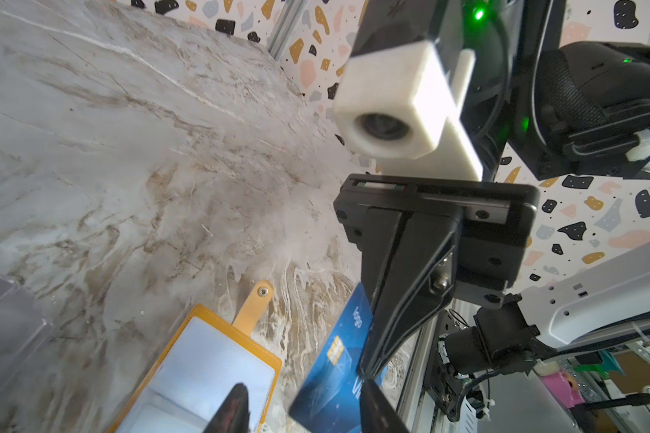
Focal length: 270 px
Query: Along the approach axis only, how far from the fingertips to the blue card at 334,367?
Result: 2.3 centimeters
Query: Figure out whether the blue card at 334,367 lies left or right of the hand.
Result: right
